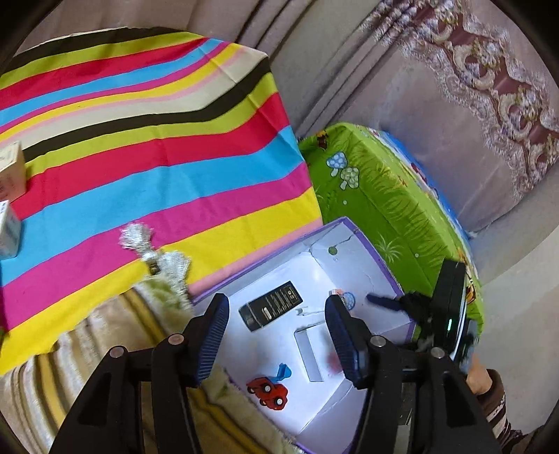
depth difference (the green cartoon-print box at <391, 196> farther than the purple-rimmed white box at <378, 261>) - 86 mm
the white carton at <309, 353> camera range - 285 mm
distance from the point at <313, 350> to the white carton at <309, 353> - 7 mm
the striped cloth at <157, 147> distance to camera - 244 mm
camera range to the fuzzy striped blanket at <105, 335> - 82 mm
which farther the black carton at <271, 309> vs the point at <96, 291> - the black carton at <271, 309>
